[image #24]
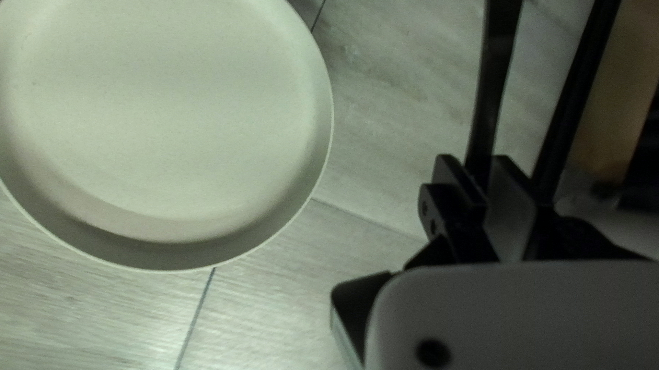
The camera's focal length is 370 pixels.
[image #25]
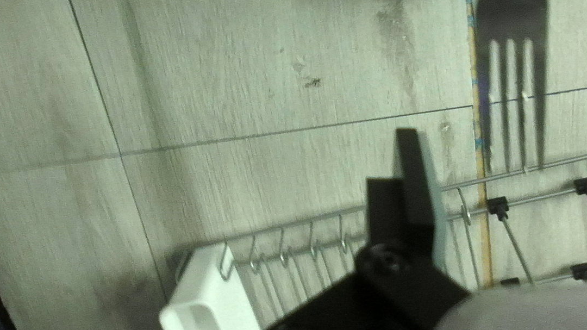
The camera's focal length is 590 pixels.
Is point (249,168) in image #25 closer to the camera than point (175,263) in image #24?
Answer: No.
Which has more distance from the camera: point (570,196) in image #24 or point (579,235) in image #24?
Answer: point (570,196) in image #24
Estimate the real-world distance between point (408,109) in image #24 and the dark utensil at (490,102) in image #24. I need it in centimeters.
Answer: 26.3
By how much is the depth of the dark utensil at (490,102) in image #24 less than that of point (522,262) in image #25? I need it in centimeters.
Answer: 41.2
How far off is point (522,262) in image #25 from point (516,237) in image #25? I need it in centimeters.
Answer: 2.7
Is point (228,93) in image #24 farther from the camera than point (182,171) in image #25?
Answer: No.
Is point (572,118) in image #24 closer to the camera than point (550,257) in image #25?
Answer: Yes.
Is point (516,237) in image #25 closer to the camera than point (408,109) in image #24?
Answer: No.
